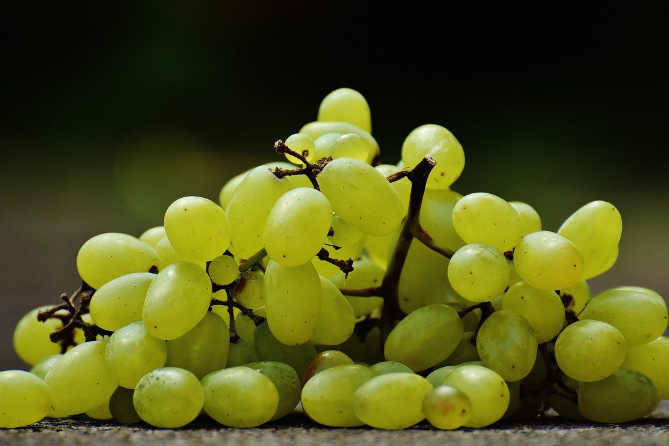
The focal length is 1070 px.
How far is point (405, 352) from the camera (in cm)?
27.4
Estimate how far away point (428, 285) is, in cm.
29.2
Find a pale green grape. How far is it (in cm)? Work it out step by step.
Position in the image: (361, 196)
Edges: (326, 166), (397, 227)
Apparent size = √((397 - 326)² + (227 - 166)²) = 94 px
Physical size ≈ 2.3 cm
Distance = focal length · physical size / apparent size = 1070 · 2.3 / 94 = 26.2 cm
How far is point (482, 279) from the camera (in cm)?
26.1
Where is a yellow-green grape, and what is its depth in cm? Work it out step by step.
Position in the image: (114, 258)
Edges: (77, 264), (155, 251)
Apparent size = √((155 - 77)² + (264 - 251)²) = 79 px
Physical size ≈ 2.1 cm
Distance = focal length · physical size / apparent size = 1070 · 2.1 / 79 = 28.4 cm
